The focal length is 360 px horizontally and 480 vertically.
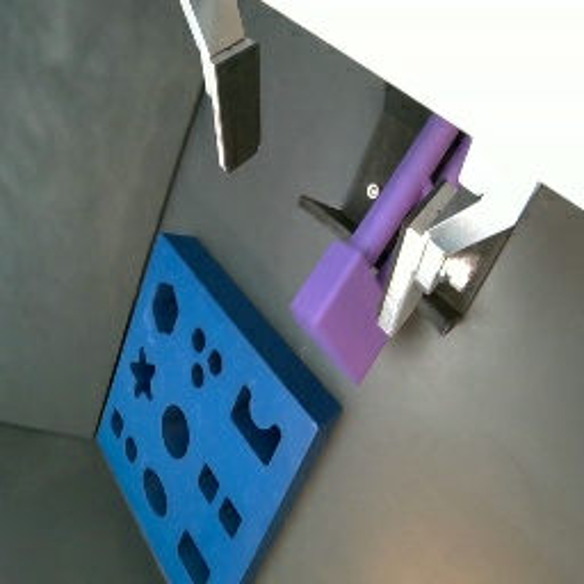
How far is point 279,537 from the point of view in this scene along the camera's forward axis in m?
0.364

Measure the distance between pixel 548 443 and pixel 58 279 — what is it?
52.0 centimetres

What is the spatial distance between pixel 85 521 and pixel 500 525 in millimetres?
483

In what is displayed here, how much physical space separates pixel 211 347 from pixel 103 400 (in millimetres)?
279

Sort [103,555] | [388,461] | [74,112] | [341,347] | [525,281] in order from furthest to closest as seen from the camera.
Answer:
[103,555], [74,112], [388,461], [525,281], [341,347]

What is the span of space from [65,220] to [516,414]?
0.482m

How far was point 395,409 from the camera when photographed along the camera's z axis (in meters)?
0.298

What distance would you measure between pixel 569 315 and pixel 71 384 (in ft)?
1.860

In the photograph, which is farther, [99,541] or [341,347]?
[99,541]

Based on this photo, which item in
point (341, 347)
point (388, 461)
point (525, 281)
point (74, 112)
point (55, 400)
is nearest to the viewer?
point (341, 347)

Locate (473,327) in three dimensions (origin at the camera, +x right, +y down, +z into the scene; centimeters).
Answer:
(14.1, 1.9, 26.6)

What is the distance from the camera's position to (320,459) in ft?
1.107

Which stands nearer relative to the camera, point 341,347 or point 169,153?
point 341,347

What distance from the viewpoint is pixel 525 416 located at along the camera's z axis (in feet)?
0.817

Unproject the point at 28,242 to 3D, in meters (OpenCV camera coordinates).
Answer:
(-0.311, -0.047, 0.428)

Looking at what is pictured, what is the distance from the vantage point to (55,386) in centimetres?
50.0

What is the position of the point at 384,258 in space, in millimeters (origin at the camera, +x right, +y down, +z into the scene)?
(70, -19, 254)

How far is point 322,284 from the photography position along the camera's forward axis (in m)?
0.205

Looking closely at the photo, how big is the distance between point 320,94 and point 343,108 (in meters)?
0.027

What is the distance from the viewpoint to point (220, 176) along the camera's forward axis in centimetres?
39.9

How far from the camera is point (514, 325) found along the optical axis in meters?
0.252

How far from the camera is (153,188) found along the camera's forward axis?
1.417 ft

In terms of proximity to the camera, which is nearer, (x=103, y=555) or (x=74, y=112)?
(x=74, y=112)
